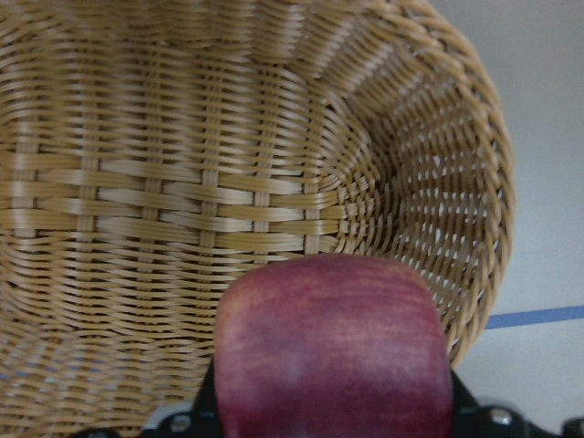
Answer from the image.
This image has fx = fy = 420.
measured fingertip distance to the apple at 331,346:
3 centimeters
